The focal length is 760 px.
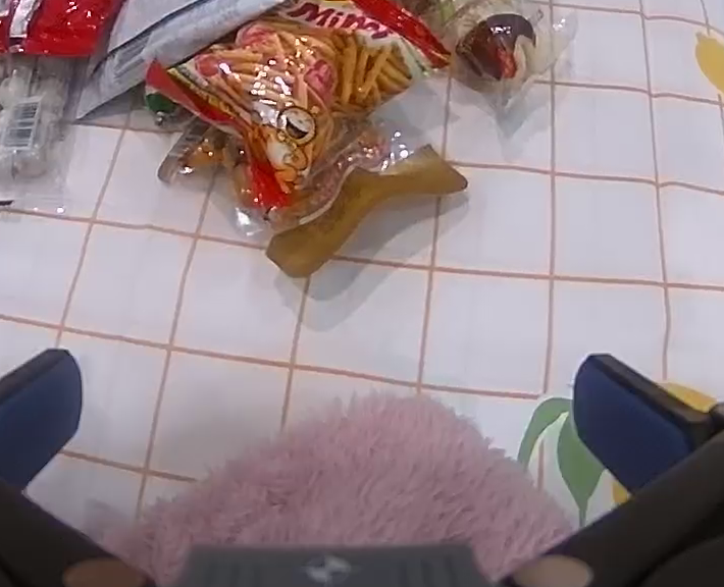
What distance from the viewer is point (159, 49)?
0.292 m

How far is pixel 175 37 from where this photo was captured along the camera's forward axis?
28.6 cm

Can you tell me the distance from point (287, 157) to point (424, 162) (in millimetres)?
71

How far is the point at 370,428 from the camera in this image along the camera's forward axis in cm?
27.4

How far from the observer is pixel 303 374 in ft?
0.944

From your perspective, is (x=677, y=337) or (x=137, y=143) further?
(x=137, y=143)

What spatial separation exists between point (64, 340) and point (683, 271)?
25.5 centimetres

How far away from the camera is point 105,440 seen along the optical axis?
27.9cm

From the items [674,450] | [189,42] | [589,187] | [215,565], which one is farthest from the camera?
[589,187]

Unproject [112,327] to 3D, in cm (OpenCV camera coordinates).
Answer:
(-9.9, 1.5, 29.5)

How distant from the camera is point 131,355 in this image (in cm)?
29.1

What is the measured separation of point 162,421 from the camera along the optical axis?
28.2cm

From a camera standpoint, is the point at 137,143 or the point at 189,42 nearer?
the point at 189,42

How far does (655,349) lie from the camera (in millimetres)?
289

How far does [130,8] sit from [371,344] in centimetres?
18.8

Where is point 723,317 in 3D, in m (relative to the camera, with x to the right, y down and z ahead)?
(0.149, 0.014, 0.292)

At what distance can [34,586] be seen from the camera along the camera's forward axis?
58mm

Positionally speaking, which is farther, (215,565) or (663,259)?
(663,259)

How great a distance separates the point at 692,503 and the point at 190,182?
0.275 metres

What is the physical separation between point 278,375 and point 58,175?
0.136 meters

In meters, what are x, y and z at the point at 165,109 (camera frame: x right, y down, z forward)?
(-0.085, -0.078, 0.315)

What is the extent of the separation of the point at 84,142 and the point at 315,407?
0.160 m

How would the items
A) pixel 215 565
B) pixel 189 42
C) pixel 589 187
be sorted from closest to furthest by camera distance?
pixel 215 565 < pixel 189 42 < pixel 589 187
